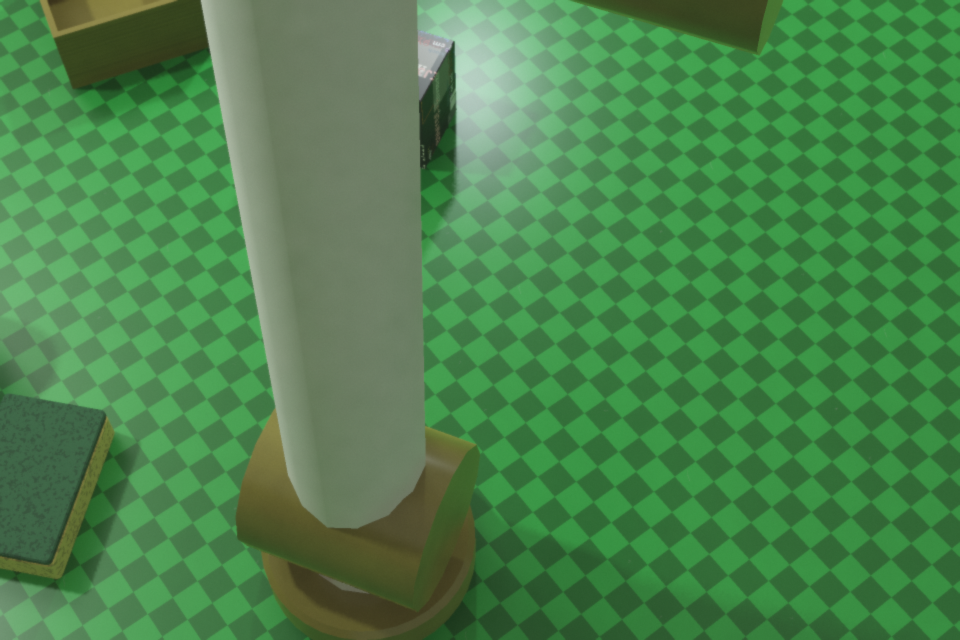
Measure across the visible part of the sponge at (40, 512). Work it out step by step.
Real span: about 11.3 cm
Endpoints: (29, 573), (60, 402)
Span in pixels = sqrt((60 - 29)^2 + (573 - 402)^2) = 174 px
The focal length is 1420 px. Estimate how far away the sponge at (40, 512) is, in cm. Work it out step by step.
Depth = focal length * real span / span in pixels = 1420 * 11.3 / 174 = 92.2 cm
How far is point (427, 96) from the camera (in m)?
1.020
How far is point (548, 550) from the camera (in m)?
0.918
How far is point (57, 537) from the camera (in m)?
0.892
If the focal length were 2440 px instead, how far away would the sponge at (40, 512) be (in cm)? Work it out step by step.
Depth = focal length * real span / span in pixels = 2440 * 11.3 / 174 = 158.5 cm
